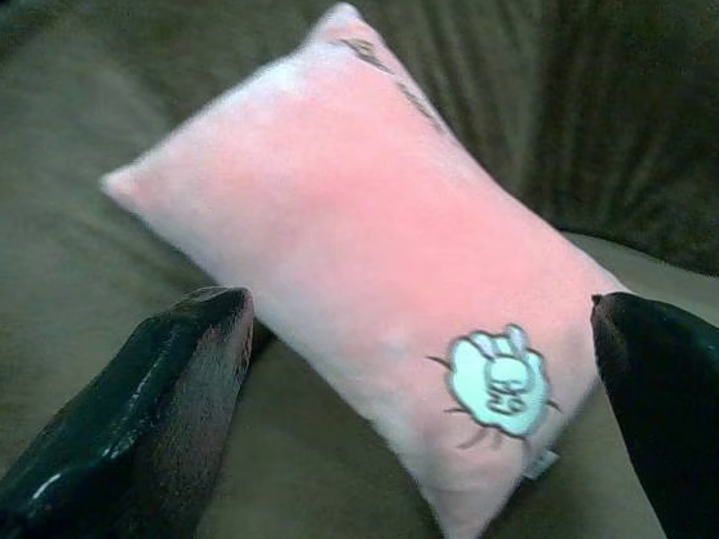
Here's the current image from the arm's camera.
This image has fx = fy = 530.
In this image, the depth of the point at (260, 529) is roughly 422 mm.
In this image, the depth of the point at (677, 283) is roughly 557 mm.
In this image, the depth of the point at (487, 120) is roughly 556 mm.
